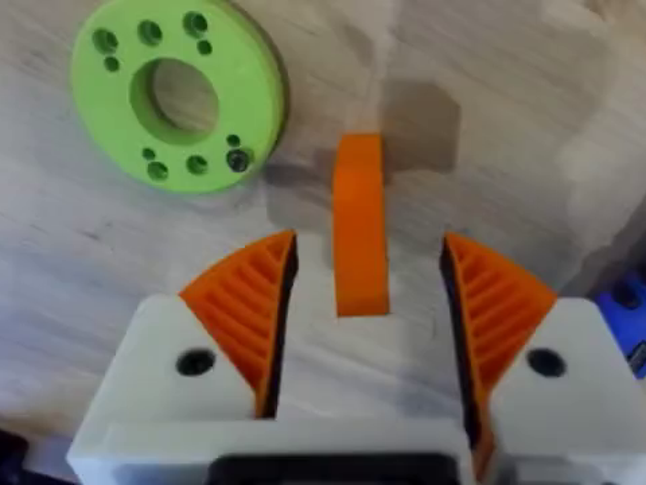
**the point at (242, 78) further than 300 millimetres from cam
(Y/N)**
N.

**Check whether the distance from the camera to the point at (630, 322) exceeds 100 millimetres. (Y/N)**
Y.

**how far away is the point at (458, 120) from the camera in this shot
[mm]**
The camera is separated from the point at (458, 120) by 231 millimetres.

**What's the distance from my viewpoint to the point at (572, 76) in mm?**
The distance between the lens and the point at (572, 76) is 216 millimetres.

